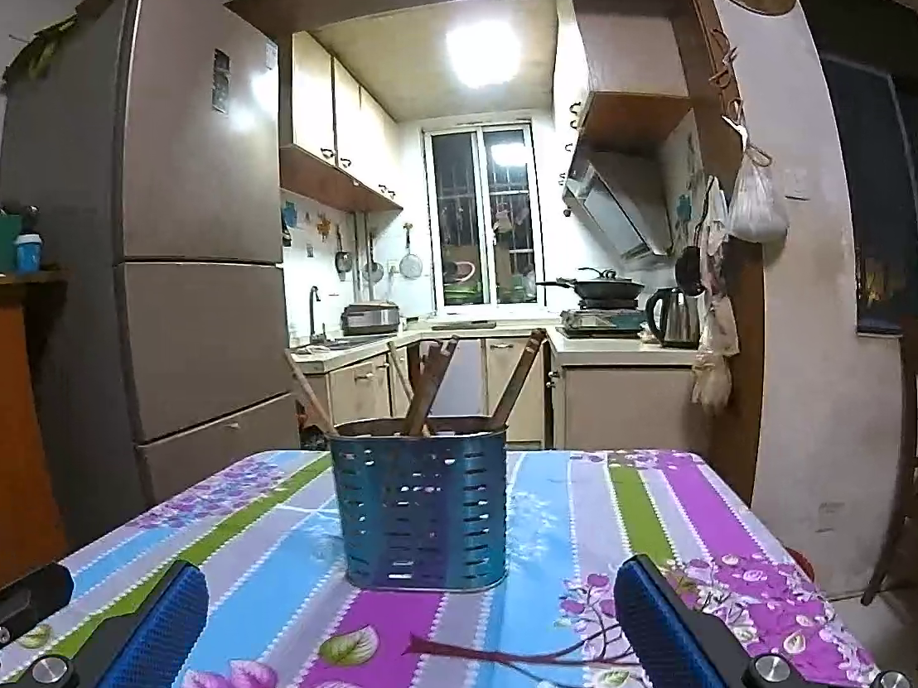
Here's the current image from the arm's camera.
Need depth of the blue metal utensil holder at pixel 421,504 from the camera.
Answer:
41.1 cm
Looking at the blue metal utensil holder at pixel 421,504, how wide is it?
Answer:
14.1 cm
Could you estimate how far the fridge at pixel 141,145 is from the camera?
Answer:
79.5 cm
